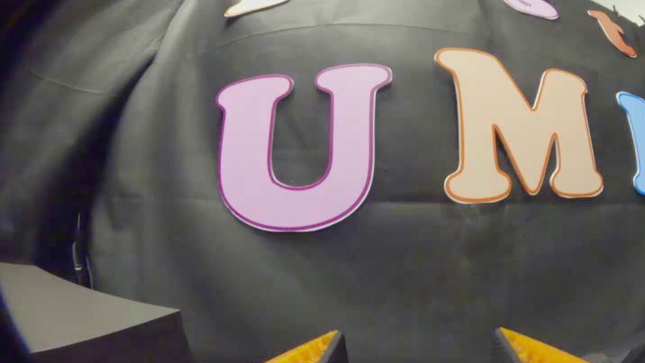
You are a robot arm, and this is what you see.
How far would I have to move to get from the black cloth wall at column 418, row 276 to the spot at column 631, row 317 in a straight line? A rough figure will do. 47 centimeters
How far would I have to move to get from the spot at column 297, row 97 to the spot at column 515, row 62 in a straight line? A rough figure will do. 37 centimeters
How far would I have to move to get from the spot at column 434, row 9 to the spot at column 340, row 214 in a straight line? A rough figure will do. 47 centimeters
How far would I have to move to get from the spot at column 380, row 149 to the spot at column 538, row 51 in a straight line? A rough figure will do. 40 centimeters
Give me the range from the camera to the black cloth wall at column 418, row 276. A rough figure will do. 35 centimeters
What is the distance between the camera and the spot at column 434, row 9? A rough figure will do. 45 centimeters
